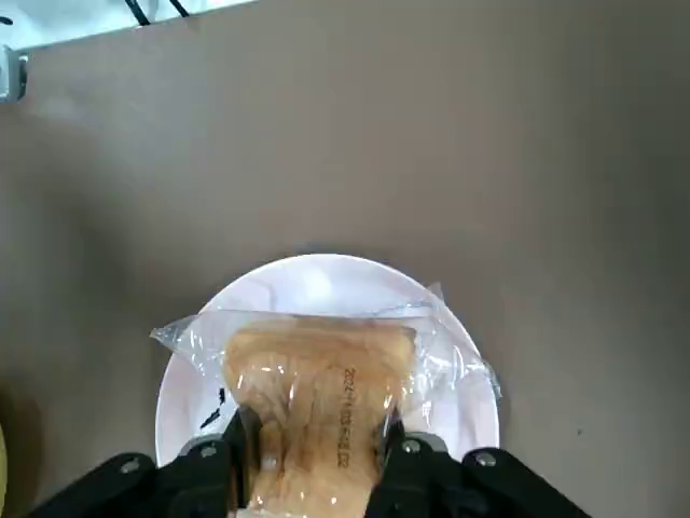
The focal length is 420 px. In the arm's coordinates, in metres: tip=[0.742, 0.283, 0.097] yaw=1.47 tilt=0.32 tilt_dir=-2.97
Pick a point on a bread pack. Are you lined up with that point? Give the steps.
Bread pack: pixel (318, 378)
Spot straight below the gripper: (323, 407)
Error right in the image: about 0.000 m
Error up in the image: about 0.011 m
Image right, in the arm's axes = (cos(yaw), sin(yaw)) = (cos(1.47), sin(1.47)) = (0.101, 0.995)
Image up, in the arm's axes = (-sin(yaw), cos(yaw)) = (-0.995, 0.101)
Move = error right * image right + error up * image up = 0.000 * (0.101, 0.995) + 0.011 * (-0.995, 0.101) = (-0.011, 0.001) m
New position = tip + move = (0.742, 0.283) + (-0.011, 0.001) = (0.731, 0.284) m
Distance to move = sqrt((-0.011)^2 + 0.001^2) = 0.011 m
Lined up (within 0.02 m)? 0.011 < 0.02, so yes
